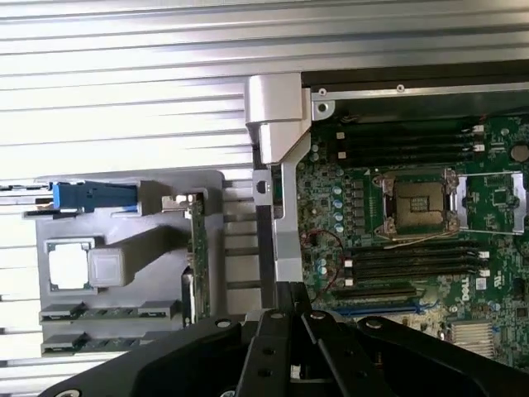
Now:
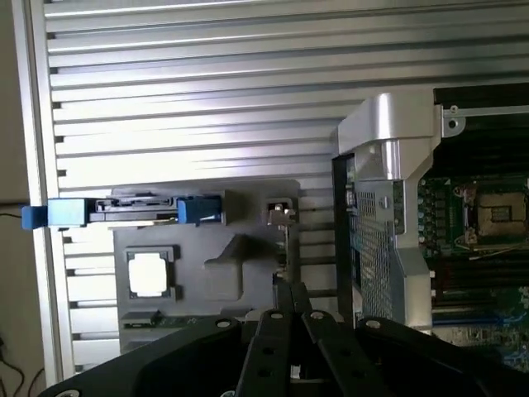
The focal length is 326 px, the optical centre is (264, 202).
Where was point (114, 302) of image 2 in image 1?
[37, 295]
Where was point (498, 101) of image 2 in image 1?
[366, 85]
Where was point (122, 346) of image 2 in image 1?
[45, 339]
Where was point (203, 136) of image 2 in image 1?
[126, 127]
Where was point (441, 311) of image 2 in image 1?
[363, 301]
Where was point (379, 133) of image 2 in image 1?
[251, 116]
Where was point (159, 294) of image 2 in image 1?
[82, 286]
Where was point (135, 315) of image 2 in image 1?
[56, 307]
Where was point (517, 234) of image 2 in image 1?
[434, 224]
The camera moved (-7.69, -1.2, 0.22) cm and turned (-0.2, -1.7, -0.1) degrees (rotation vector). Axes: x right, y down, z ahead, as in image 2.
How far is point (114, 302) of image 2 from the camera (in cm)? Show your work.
Match in image 1: (37, 295)
Lens distortion: small
With the camera's turn undone = (37, 295) rotated by (0.2, 1.7, 0.1) degrees = (51, 292)
Shift in x = 51 - 114 = -63 px
Pixels from centre = 51 - 264 = -213 px
Depth = (focal length · move right - pixels from centre · move ahead) / shift = (326 · (-7.69) - (-213) · 0.22) / (-63) = (-2506.94 - (-46.86)) / (-63) = -2460.08 / (-63) = 39.0 cm
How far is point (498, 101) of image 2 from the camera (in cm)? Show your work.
Match in image 1: (366, 85)
Lens distortion: small
With the camera's turn undone = (366, 85) rotated by (0.2, 1.7, 0.1) degrees = (377, 83)
Shift in x = 377 - 498 = -121 px
Pixels from centre = 377 - 264 = 113 px
Depth = (focal length · move right - pixels from centre · move ahead) / shift = (326 · (-7.69) - 113 · 0.22) / (-121) = (-2506.94 - 24.86) / (-121) = -2531.8 / (-121) = 20.9 cm
